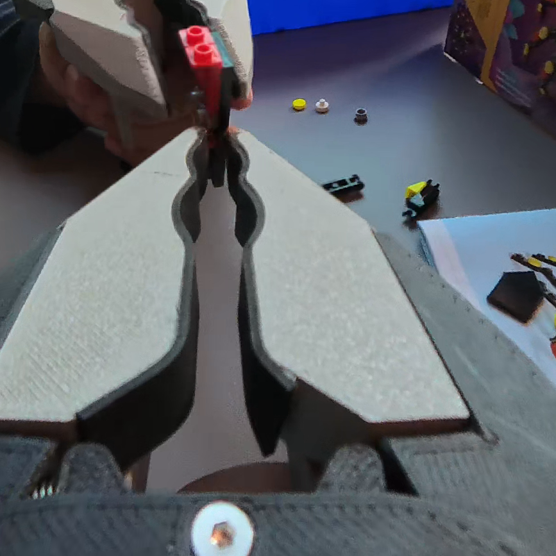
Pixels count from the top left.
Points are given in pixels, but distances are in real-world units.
**Question:** distance from point <495, 224> to point <406, 40>? Answer in a sentence.
**Answer:** The 3D distance between point <495, 224> and point <406, 40> comes to 18.8 cm.

**Question:** What's the as-the-crow-flies distance from point <103, 290> to point <196, 202>? Answer in a sentence.
**Answer:** Measured point to point, point <103, 290> and point <196, 202> are 3.5 cm apart.

**Question:** How long would a straight line from point <392, 324> to point <458, 503> be? Answer in a sentence.
**Answer:** The Euclidean distance from point <392, 324> to point <458, 503> measures 2.5 cm.

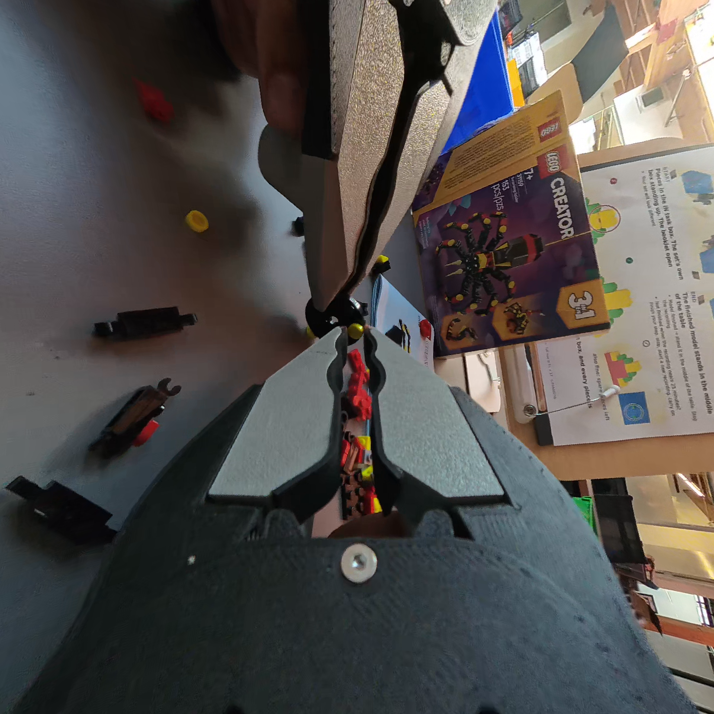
**Question:** distance from point <357, 393> to point <163, 608>? Answer in a sentence.
**Answer:** The 3D distance between point <357, 393> and point <163, 608> comes to 13.9 cm.

**Question:** What's the as-the-crow-flies distance from point <340, 337> to point <279, 218>? Answer in a sentence.
**Answer:** Measured point to point, point <340, 337> and point <279, 218> are 8.5 cm apart.

**Question:** How long would a straight line from point <357, 38> to point <644, 73> be? Answer in a sentence.
**Answer:** The Euclidean distance from point <357, 38> to point <644, 73> measures 800.3 cm.

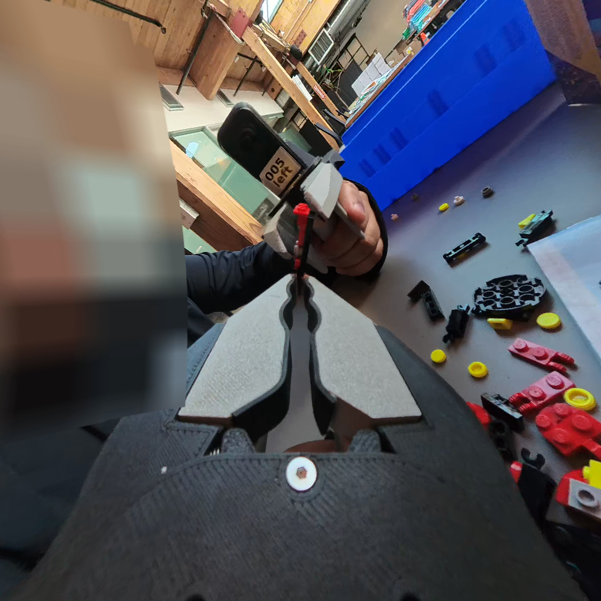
**Question:** distance from point <408, 386> to point <275, 45>? Answer in a sentence.
**Answer:** The 3D distance between point <408, 386> and point <275, 45> comes to 704.9 cm.

**Question:** What's the as-the-crow-flies distance from point <217, 432> to point <395, 280>? Answer in a sentence.
**Answer:** Measured point to point, point <217, 432> and point <395, 280> are 21.7 cm apart.

**Question:** How long would a straight line from point <108, 573> to point <154, 10> be? Answer in a sentence.
**Answer:** The Euclidean distance from point <108, 573> to point <154, 10> measures 505.9 cm.

